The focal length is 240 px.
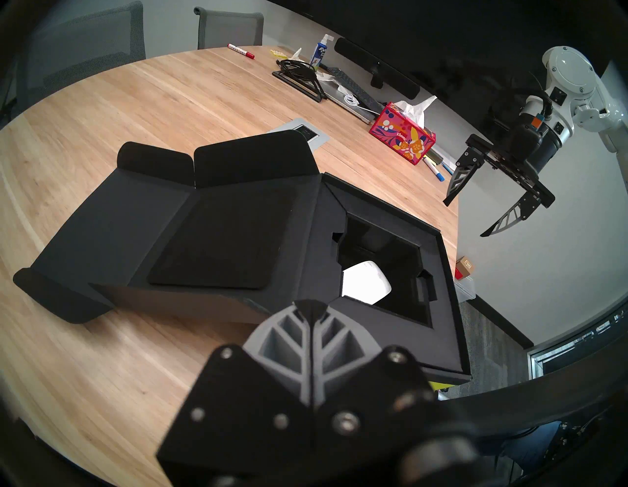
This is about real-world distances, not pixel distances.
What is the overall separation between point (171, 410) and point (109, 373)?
3.16 inches

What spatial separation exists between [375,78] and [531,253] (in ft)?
4.652

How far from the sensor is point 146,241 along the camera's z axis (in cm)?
30.2

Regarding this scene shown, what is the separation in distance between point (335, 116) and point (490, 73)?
0.710 metres

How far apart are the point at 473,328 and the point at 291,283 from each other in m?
1.985

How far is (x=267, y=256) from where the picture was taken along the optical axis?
0.233 m

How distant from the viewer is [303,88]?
35.03 inches

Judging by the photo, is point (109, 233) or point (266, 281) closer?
point (266, 281)

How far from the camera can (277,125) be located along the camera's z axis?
2.135 feet

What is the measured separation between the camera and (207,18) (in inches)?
30.67

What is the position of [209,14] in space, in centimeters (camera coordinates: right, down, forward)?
(-41.8, -92.0, 77.5)

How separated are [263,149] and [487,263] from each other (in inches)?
69.43

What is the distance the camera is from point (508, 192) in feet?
3.879

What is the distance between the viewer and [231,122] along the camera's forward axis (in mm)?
570

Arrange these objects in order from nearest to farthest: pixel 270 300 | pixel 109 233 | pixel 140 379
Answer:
pixel 270 300 → pixel 140 379 → pixel 109 233

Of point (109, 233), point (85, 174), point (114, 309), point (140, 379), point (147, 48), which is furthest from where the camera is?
point (147, 48)

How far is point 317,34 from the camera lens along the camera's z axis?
3.734 feet

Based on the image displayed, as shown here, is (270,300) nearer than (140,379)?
Yes

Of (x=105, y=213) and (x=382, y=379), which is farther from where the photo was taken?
(x=105, y=213)

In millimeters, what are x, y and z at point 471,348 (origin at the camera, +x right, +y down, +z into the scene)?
(1115, 748, 1514)

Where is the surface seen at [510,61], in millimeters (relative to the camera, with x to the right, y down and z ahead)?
(824, -748, 749)

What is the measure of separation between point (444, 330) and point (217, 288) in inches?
9.95

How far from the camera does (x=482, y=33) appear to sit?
2.415 feet
